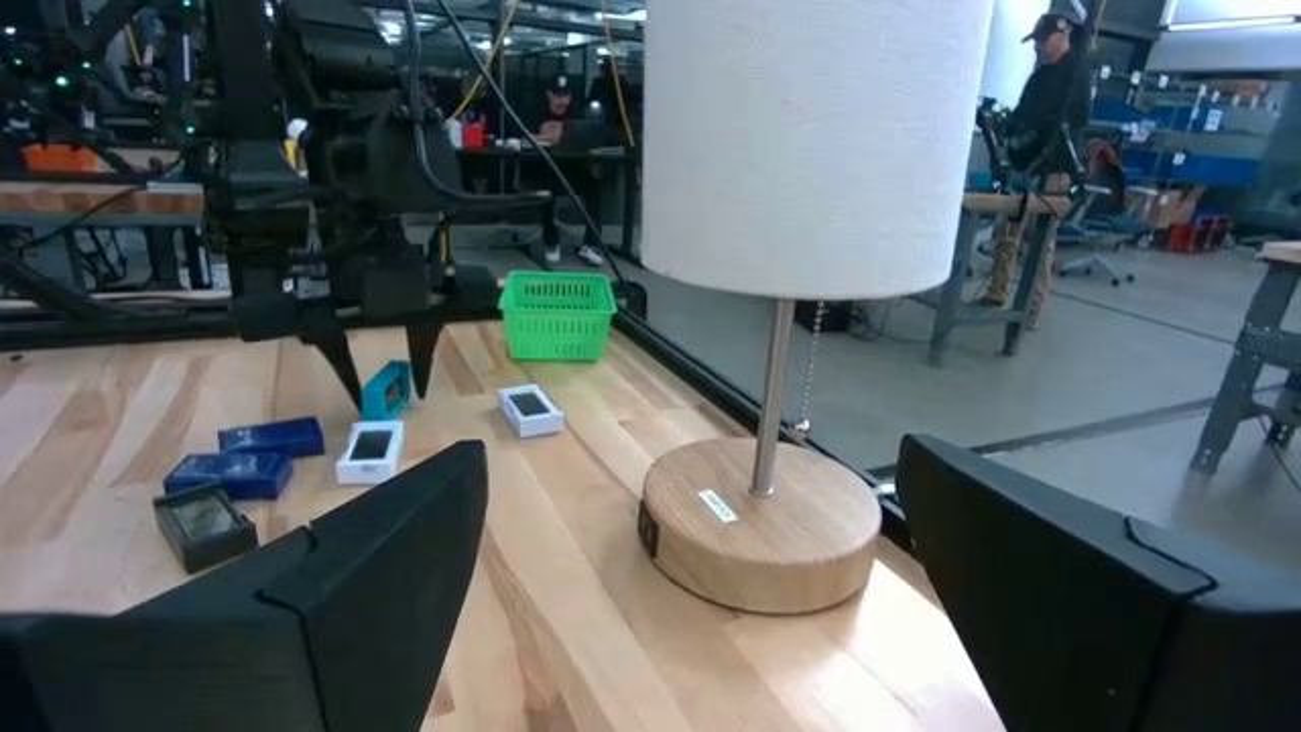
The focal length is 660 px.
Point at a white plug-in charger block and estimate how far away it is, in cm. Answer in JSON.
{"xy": [531, 409], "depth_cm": 52.5}
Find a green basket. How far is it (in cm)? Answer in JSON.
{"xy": [572, 318], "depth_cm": 63.8}
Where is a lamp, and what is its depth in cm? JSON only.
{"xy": [810, 94], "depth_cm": 25.2}
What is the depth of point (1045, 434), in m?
2.617
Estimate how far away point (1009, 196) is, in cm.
298.9
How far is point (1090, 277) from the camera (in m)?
5.324
